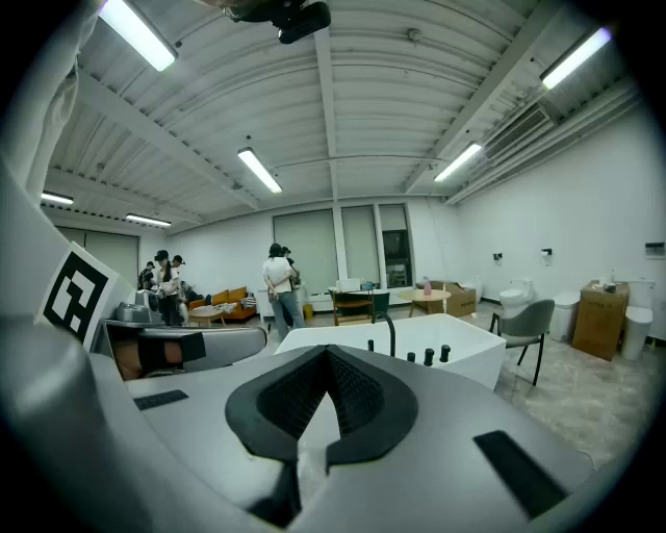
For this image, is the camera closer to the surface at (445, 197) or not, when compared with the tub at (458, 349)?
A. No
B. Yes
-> A. No
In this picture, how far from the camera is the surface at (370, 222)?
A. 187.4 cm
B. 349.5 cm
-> B. 349.5 cm
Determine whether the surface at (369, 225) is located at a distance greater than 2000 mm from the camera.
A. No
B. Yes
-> B. Yes
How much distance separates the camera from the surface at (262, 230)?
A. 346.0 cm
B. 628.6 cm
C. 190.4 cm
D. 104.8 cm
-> A. 346.0 cm
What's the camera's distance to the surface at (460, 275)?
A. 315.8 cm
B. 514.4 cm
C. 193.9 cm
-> A. 315.8 cm
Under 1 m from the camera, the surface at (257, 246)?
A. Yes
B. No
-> B. No
